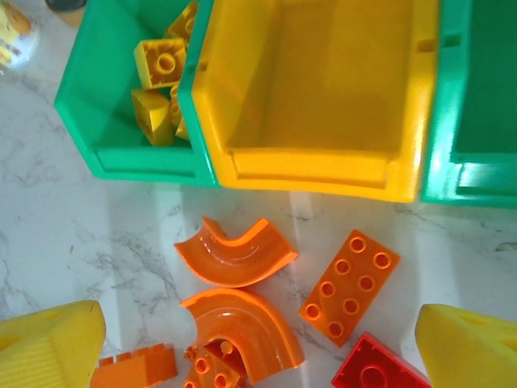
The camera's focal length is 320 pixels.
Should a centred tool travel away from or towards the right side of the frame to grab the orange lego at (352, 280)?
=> Towards.
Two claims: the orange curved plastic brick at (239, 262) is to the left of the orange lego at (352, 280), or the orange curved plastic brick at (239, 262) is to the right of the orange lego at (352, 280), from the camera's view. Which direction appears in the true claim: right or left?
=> Left.
